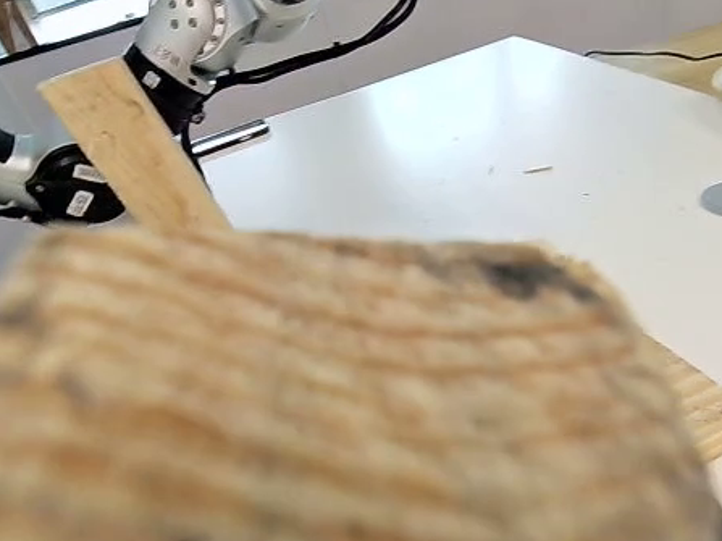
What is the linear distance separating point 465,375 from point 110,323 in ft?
0.155

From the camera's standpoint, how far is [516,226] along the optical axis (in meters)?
0.463

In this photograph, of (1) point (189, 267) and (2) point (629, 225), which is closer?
(1) point (189, 267)

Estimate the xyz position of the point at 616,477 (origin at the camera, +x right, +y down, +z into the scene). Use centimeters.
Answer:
(2.9, 2.3, 5.6)

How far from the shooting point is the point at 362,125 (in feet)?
2.782

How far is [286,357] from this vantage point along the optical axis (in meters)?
0.064

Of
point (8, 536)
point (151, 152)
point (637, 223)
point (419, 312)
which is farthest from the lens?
point (637, 223)

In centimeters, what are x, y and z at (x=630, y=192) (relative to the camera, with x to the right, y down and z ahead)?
(24.6, -7.1, 46.1)

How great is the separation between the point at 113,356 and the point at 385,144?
71.4cm

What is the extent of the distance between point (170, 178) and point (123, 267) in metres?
0.256

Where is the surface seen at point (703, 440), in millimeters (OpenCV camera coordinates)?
(160, 80, 236)

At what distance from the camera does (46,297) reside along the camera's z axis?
0.201 feet

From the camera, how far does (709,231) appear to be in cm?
38.7

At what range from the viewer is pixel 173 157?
11.73 inches

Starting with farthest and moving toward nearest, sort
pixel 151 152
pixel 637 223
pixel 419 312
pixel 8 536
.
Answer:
pixel 637 223 > pixel 151 152 > pixel 419 312 > pixel 8 536

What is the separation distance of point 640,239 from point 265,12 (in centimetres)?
33.5

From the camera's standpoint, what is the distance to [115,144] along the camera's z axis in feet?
0.929

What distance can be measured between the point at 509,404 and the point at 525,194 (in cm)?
47.8

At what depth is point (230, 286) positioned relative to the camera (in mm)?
68

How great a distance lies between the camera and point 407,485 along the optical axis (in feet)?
0.193

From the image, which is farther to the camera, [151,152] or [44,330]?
[151,152]

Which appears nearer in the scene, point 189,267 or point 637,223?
point 189,267

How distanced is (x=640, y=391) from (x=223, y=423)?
0.053 meters
